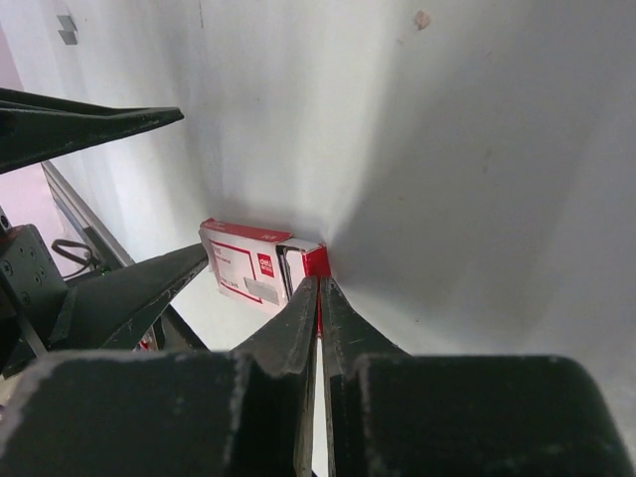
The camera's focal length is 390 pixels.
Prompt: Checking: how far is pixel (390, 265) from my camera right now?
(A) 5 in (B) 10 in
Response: A

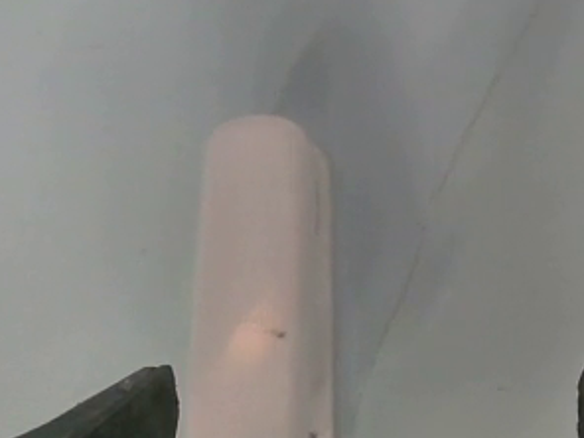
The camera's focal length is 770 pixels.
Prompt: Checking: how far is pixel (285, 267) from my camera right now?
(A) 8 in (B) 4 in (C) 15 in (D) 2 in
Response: A

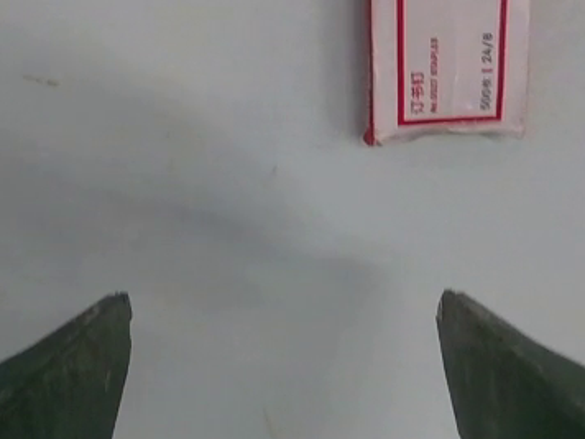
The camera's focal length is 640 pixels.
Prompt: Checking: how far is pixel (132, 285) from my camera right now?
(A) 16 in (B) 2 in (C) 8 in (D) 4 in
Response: C

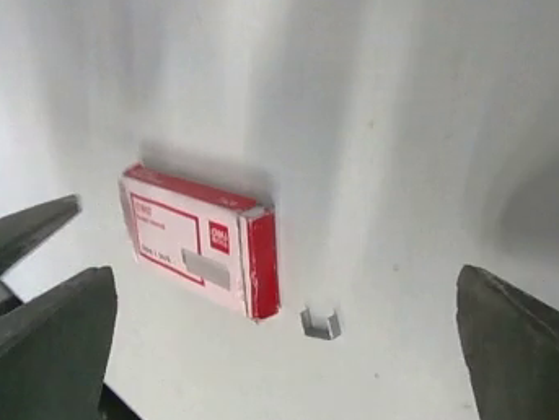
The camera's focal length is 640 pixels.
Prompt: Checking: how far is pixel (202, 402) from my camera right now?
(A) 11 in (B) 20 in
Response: A

